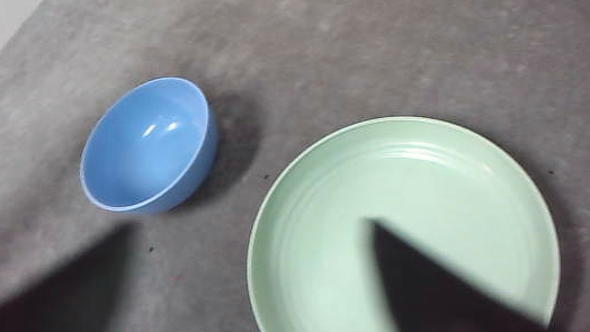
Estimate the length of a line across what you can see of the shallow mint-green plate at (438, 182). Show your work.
Actual size ≈ 19.9 cm
Edges: (253, 311), (534, 185)
Size in the image = √((534 - 253)² + (311 - 185)²) = 308 px
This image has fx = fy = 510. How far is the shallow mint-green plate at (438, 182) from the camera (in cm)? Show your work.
Distance from the camera = focal length · actual size / size in the image = 510 · 19.9 / 308 = 33.0 cm
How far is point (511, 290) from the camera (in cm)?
31.0
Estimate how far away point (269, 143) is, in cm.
45.6
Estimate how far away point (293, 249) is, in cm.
38.1
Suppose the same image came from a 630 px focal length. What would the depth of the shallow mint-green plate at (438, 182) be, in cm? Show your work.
Distance from the camera = focal length · actual size / size in the image = 630 · 19.9 / 308 = 40.7 cm
